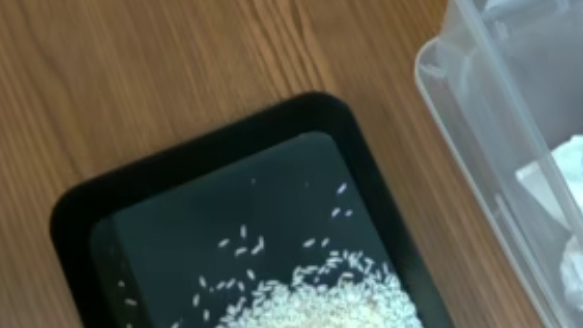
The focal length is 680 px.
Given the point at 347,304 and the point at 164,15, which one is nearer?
the point at 347,304

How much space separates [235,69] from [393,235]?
0.489 ft

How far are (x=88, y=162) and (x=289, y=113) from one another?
0.13 meters

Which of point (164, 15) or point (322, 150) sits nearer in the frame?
point (322, 150)

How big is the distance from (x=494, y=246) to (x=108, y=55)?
27.7 centimetres

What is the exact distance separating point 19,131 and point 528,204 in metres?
0.32

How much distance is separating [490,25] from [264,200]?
0.615 feet

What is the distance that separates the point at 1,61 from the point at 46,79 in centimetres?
3.4

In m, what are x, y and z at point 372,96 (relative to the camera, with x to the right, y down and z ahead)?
(0.053, -0.043, 0.442)

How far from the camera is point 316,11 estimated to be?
0.46 m

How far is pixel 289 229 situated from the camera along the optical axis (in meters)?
0.41

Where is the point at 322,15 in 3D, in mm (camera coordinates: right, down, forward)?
(21, -98, 460)

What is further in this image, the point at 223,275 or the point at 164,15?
the point at 164,15

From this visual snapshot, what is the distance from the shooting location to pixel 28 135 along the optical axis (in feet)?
1.44

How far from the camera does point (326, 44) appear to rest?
454 millimetres

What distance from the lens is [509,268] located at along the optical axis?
407 mm

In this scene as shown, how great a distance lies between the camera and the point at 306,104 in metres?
0.43

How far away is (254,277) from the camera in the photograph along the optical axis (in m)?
0.41

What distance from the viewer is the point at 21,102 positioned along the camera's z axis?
17.54 inches

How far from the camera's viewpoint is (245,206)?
16.54 inches

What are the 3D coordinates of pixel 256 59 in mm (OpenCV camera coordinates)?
(-23, -67, 452)
